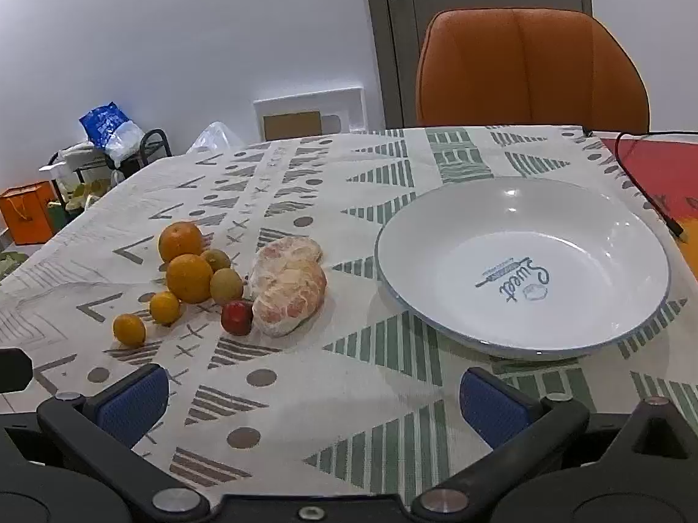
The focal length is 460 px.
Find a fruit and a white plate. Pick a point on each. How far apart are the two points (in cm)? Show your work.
Fruit: pixel (188, 273), depth ≈ 33.8 cm
White plate: pixel (524, 268), depth ≈ 30.6 cm
Offset in the image plane ≈ 24.8 cm
Depth offset = 33.8 - 30.6 = 3.2 cm
Distance = √(offset in the image plane² + depth offset²) = √(24.8² + 3.2²) = 25.0 cm
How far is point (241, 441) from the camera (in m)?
0.231
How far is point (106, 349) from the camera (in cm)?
31.6
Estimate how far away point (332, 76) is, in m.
1.703
